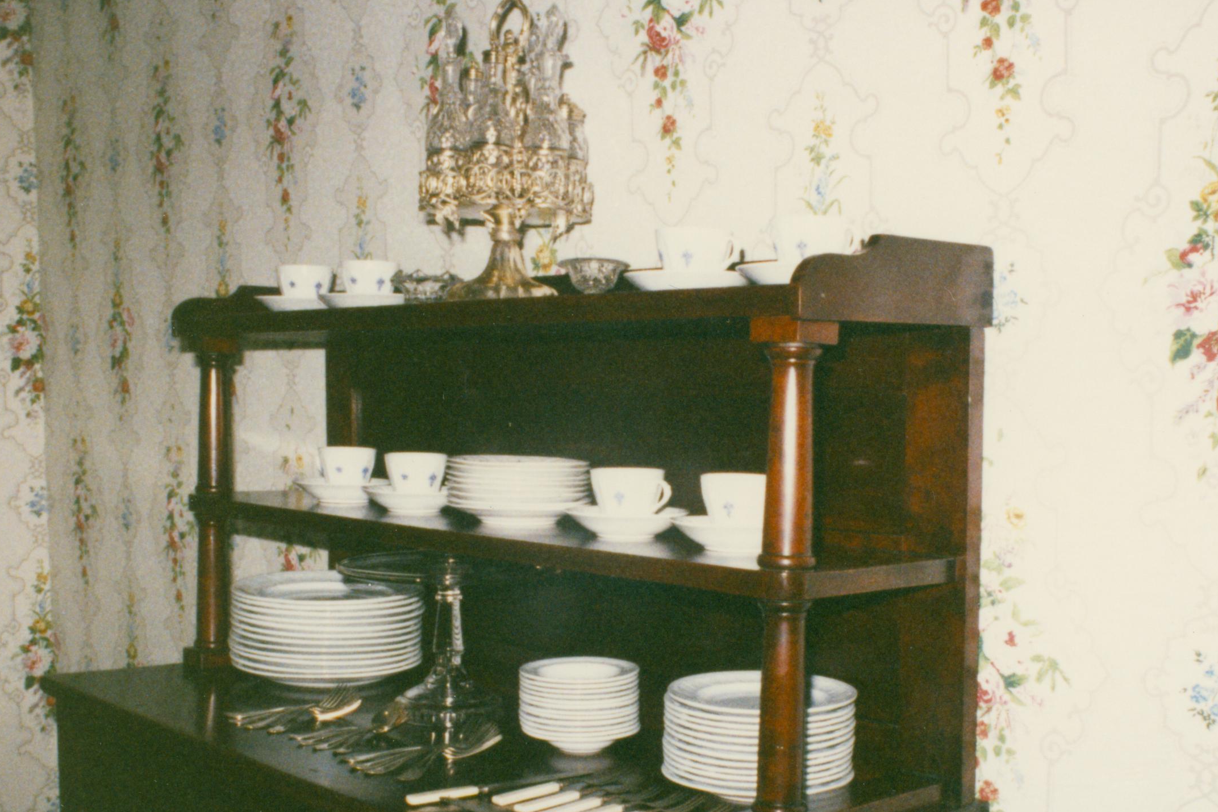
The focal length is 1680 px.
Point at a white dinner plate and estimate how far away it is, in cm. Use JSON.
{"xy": [745, 790], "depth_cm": 195.5}
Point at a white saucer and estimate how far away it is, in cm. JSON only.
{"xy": [684, 278], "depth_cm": 194.5}
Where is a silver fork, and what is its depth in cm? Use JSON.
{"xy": [296, 711], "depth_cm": 235.1}
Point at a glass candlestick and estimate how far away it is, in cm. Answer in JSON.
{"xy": [449, 652], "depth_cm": 228.1}
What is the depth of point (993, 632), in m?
2.06
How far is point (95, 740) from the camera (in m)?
2.51
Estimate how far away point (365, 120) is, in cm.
282.2
